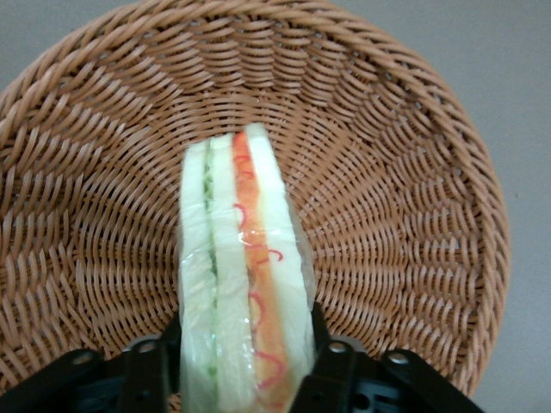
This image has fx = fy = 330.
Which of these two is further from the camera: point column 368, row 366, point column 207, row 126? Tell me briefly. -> Probably point column 207, row 126.
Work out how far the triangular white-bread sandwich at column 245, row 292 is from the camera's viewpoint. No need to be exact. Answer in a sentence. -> The camera is 123 mm from the triangular white-bread sandwich at column 245, row 292.
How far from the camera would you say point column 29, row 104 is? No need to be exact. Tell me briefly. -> About 159 mm from the camera.
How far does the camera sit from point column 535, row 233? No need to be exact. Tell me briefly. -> Maybe 250 mm.
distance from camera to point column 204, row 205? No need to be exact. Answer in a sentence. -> Point column 204, row 205 sits about 140 mm away.
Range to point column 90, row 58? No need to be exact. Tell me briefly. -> Maybe 160 mm.
